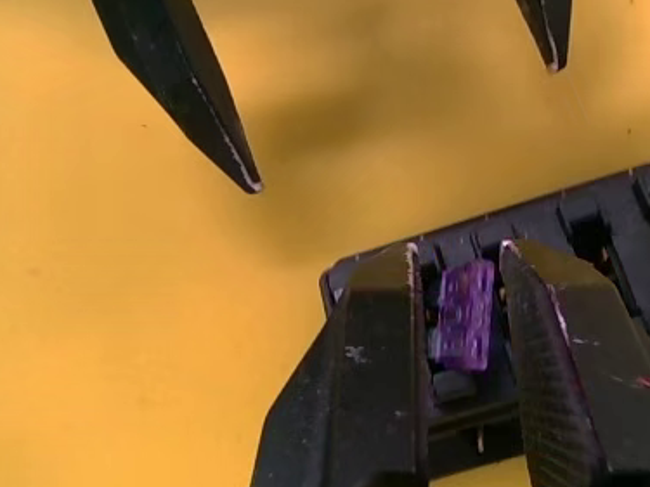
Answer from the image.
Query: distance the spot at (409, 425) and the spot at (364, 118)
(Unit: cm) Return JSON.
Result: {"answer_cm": 12.2}
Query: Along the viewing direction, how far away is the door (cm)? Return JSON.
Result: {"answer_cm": null}
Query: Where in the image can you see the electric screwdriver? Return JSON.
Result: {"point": null}
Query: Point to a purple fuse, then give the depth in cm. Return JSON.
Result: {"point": [463, 312], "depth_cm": 11.8}
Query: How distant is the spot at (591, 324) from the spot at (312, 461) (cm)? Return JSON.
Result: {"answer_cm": 3.3}
